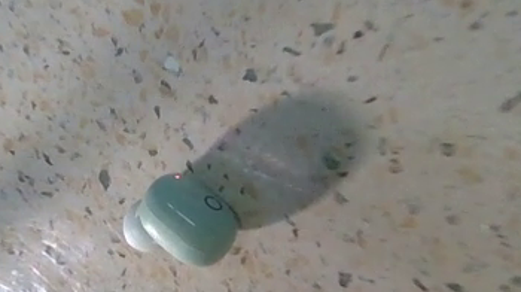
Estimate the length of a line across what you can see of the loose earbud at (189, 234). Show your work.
True size ~ 2.0 cm
Edges: (144, 194), (217, 259)
Size in the image = sqrt((217 - 144)**2 + (259 - 194)**2) = 98 px
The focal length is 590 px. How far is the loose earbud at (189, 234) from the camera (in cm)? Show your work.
Distance = focal length * true size / size in the image = 590 * 2.0 / 98 = 12.0 cm
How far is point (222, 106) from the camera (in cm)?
12.1
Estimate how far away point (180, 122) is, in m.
0.127
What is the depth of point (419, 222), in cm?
10.7
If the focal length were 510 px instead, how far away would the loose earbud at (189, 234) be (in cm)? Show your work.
Distance = focal length * true size / size in the image = 510 * 2.0 / 98 = 10.4 cm
